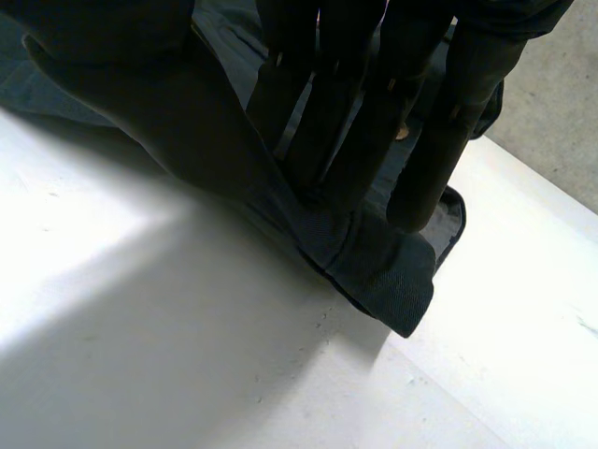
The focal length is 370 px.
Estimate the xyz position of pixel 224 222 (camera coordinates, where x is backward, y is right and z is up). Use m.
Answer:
(-0.178, -0.034, 0.000)

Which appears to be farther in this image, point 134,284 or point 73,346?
point 134,284

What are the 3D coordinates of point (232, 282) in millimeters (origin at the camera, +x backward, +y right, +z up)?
(-156, -27, -26)

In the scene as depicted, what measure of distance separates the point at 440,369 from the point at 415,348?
1.5 centimetres

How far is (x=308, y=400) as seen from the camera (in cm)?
13.4

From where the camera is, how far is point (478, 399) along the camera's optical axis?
0.171 m

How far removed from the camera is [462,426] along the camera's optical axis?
0.515 feet

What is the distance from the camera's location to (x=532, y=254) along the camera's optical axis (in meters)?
0.323

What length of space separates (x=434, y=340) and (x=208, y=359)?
117mm

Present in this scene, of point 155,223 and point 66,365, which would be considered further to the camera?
point 155,223

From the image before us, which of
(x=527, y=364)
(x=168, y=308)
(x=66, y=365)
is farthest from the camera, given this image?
(x=527, y=364)

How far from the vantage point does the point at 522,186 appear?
480 mm

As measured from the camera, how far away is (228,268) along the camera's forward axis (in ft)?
0.526

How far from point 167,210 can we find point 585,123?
62.1cm

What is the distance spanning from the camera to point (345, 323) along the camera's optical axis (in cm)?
16.8

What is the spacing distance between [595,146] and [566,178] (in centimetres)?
5.7

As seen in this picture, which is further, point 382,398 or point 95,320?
point 382,398

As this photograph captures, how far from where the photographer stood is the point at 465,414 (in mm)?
162

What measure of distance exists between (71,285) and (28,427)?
0.045 metres

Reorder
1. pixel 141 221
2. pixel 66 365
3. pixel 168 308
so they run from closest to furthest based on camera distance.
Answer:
1. pixel 66 365
2. pixel 168 308
3. pixel 141 221

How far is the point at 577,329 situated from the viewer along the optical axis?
10.35 inches

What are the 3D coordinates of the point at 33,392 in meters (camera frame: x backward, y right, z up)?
(-0.102, -0.074, -0.048)

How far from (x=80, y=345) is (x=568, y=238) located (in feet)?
1.546
